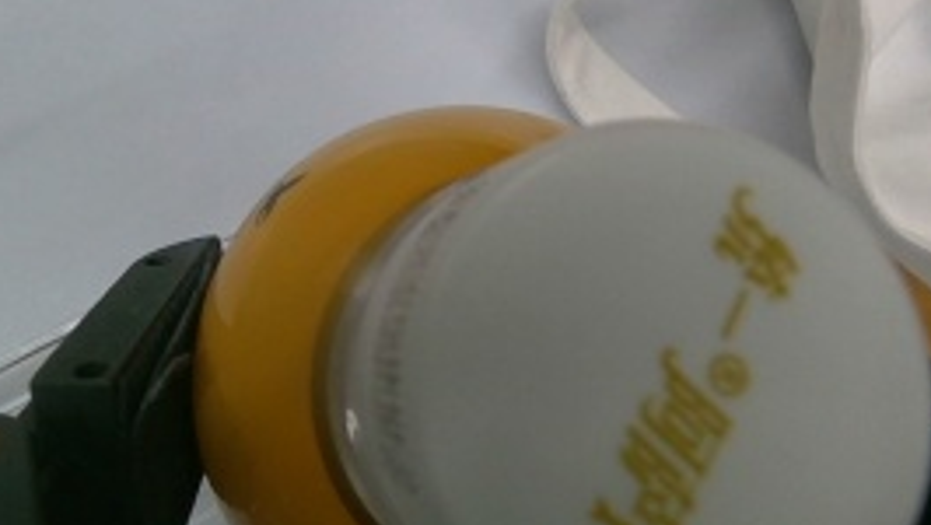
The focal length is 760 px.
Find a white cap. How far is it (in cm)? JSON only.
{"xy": [631, 407], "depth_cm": 5.0}
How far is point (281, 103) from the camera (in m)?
0.218
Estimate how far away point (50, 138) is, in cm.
20.6
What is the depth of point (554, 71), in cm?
23.0
